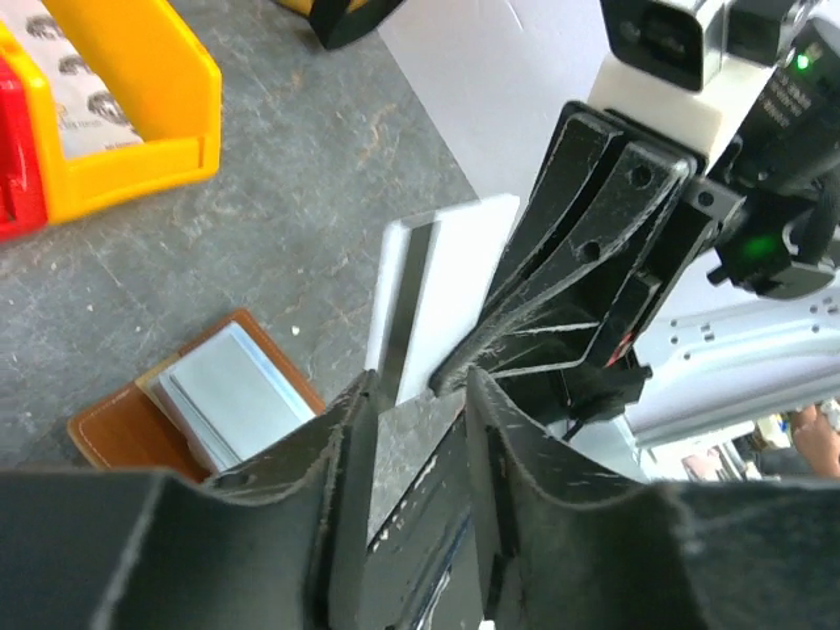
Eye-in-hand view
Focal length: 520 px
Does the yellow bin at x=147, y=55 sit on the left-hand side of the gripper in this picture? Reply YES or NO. YES.
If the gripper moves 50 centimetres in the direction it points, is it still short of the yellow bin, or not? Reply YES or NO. NO.
